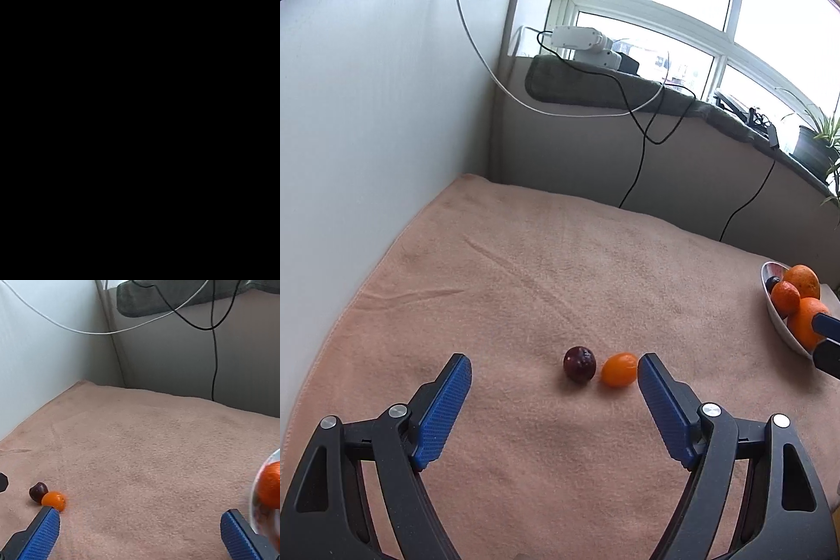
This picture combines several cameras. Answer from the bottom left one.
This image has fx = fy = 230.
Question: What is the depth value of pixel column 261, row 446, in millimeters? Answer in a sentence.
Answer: From the lens, pixel column 261, row 446 is about 247 millimeters away.

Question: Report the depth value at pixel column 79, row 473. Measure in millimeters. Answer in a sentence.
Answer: The camera sees pixel column 79, row 473 at a depth of 278 millimeters.

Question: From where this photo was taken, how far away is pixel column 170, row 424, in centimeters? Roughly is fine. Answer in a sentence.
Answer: Relative to the camera, pixel column 170, row 424 sits at a depth of 31 centimeters.

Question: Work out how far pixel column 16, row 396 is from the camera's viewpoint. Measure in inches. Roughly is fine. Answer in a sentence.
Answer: Relative to the camera, pixel column 16, row 396 sits at a depth of 15 inches.

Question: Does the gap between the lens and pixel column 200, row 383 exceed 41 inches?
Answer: no

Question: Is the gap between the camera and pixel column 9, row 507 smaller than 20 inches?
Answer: yes

